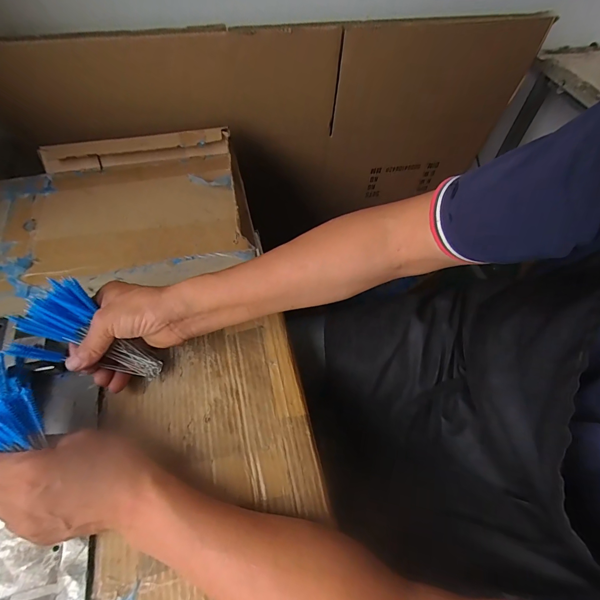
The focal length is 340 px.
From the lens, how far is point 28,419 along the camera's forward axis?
287 millimetres

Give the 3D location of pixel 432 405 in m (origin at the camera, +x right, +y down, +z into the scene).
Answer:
(0.179, 0.141, 0.450)

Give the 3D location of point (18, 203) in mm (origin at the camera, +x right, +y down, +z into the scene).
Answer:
(-442, -152, 549)

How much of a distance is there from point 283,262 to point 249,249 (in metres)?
0.158

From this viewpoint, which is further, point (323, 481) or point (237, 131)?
point (237, 131)

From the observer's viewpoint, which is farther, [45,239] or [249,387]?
[45,239]

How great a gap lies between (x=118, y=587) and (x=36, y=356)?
0.221 meters

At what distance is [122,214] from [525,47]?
854 millimetres

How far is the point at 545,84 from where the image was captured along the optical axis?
2.788 feet

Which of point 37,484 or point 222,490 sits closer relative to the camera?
point 37,484

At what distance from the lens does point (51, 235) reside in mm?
512

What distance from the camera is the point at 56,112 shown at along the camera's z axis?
624 mm

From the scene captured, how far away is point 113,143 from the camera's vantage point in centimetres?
58.6

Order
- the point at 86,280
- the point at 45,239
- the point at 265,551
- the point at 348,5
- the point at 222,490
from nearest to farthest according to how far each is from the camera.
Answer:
the point at 265,551 < the point at 222,490 < the point at 86,280 < the point at 45,239 < the point at 348,5

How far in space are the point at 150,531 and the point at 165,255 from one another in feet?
1.107

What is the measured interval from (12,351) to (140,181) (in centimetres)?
35.6

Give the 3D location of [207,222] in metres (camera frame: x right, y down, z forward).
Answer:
(-0.142, -0.120, 0.528)

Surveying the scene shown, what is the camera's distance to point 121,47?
557 millimetres

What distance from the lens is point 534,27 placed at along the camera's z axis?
651 mm

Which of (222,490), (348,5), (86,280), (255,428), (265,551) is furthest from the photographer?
(348,5)

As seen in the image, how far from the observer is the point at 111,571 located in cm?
29.7

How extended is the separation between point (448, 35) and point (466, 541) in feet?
2.634

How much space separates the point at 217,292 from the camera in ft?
1.127
